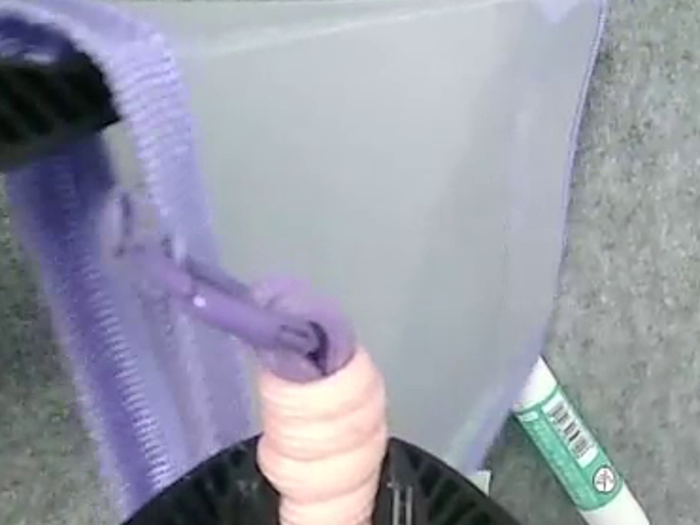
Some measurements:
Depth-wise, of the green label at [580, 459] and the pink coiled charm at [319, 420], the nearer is the pink coiled charm.
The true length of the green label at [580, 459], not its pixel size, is 5 cm.
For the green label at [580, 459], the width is 2 cm.
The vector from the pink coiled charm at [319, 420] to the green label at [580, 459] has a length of 22 cm.
